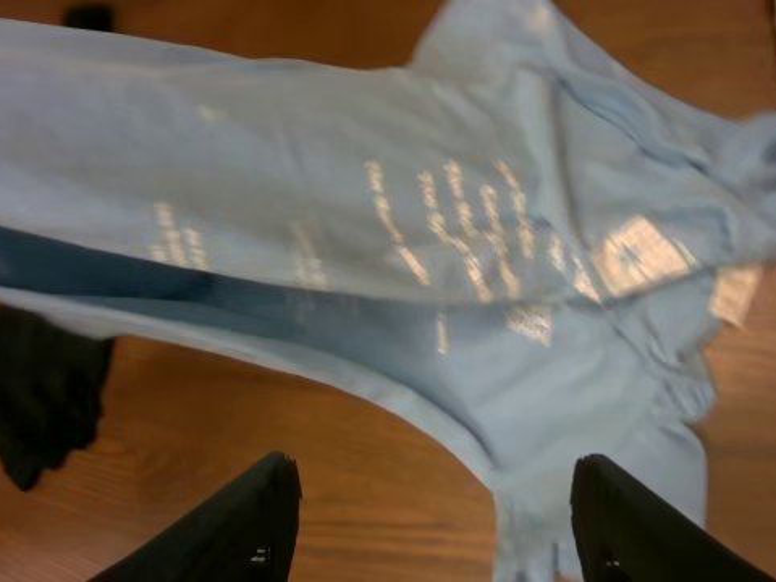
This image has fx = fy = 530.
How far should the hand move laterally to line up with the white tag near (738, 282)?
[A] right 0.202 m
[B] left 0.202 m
[A]
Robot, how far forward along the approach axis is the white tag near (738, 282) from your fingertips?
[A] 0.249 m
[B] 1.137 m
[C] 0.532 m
[A]
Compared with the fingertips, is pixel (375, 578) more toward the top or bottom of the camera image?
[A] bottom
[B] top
[A]
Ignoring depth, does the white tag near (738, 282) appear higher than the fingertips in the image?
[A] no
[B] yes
[B]
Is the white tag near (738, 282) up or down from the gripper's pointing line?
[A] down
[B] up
[A]
